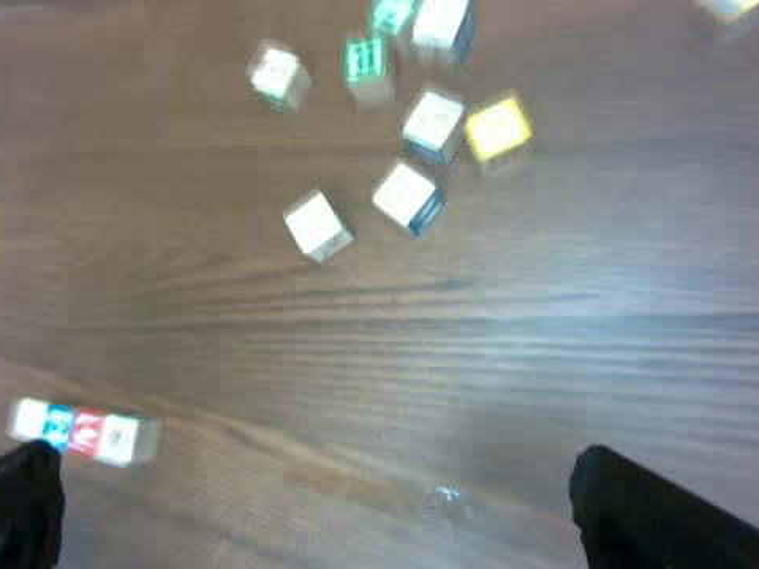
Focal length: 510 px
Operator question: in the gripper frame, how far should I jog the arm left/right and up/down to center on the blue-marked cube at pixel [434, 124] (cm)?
right 6.5 cm, up 2.7 cm

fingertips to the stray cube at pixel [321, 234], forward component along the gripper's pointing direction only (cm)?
25.4 cm

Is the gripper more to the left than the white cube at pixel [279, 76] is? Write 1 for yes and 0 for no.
0

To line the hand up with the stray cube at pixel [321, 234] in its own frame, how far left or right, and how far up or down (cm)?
left 0.7 cm, down 4.3 cm

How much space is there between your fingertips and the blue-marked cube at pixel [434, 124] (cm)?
27.5 cm

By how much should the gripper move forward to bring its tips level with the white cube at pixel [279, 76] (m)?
0.339 m

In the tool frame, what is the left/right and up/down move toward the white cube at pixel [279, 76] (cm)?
left 4.0 cm, up 5.2 cm

